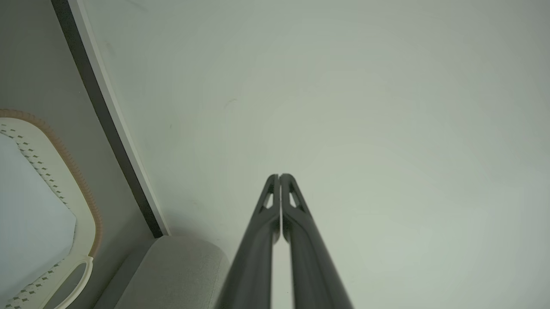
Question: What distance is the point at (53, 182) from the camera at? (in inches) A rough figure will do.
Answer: 14

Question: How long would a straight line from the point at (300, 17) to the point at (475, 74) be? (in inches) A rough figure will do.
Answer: 17

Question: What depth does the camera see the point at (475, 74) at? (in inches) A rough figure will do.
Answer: 19

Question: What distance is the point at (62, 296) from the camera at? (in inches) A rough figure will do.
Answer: 18

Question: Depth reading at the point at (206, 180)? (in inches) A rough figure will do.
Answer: 26

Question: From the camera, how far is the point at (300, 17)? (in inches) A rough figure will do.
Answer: 17

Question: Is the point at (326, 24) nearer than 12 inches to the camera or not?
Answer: No.

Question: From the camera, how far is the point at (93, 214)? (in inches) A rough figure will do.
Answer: 16

